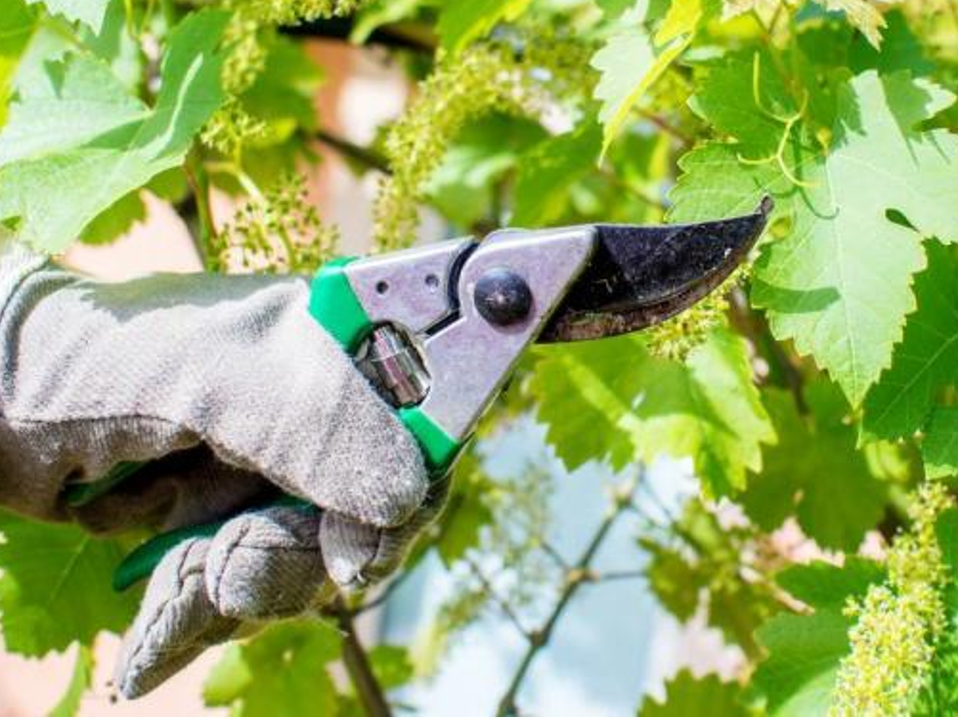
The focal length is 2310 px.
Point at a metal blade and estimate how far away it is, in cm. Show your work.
Pixel: (651, 274)
Endpoints: (538, 337), (769, 213)
Apparent size = √((769 - 538)² + (337 - 213)²) = 262 px
Actual size ≈ 6.8 cm
Depth = focal length · actual size / apparent size = 2310 · 6.8 / 262 = 60.0 cm
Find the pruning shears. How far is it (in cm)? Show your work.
Pixel: (488, 320)
Endpoints: (69, 498), (769, 199)
Apparent size = √((769 - 69)² + (498 - 199)²) = 761 px
Actual size ≈ 19.8 cm
Depth = focal length · actual size / apparent size = 2310 · 19.8 / 761 = 60.1 cm
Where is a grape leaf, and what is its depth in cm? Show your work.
Pixel: (836, 205)
Endpoints: (756, 56), (901, 335)
Apparent size = √((901 - 756)² + (335 - 56)²) = 314 px
Actual size ≈ 8.8 cm
Depth = focal length · actual size / apparent size = 2310 · 8.8 / 314 = 64.7 cm
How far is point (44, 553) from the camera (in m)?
0.773
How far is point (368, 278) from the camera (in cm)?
61.1
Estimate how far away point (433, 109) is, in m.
0.756
